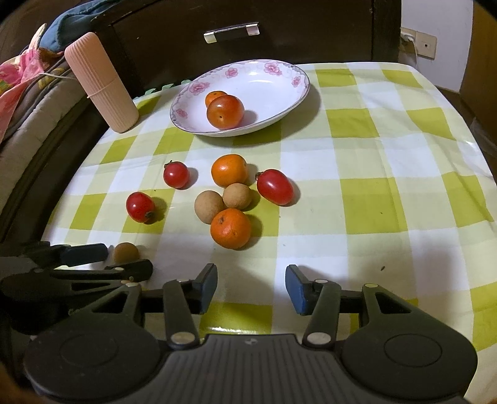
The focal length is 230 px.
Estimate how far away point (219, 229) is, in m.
0.178
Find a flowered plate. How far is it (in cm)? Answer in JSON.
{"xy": [270, 89], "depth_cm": 29.5}
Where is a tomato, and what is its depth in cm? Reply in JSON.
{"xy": [275, 187], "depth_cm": 19.3}
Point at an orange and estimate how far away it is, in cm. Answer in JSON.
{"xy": [230, 226], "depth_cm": 17.6}
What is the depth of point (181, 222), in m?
0.219
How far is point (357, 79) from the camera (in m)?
0.273
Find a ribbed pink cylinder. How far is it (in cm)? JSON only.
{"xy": [88, 61], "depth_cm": 21.4}
